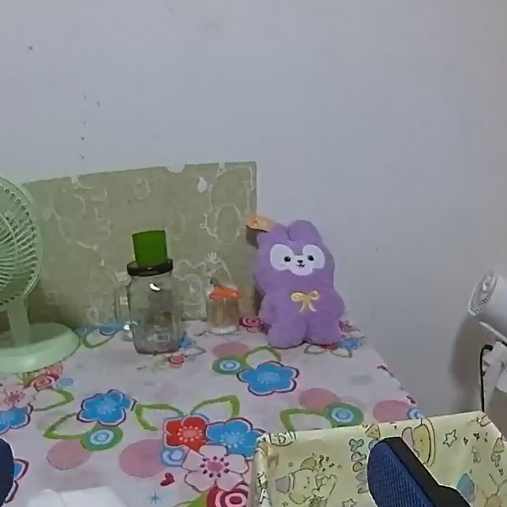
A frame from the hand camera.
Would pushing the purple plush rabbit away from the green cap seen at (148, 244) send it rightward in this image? yes
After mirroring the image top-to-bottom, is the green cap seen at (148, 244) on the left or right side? left
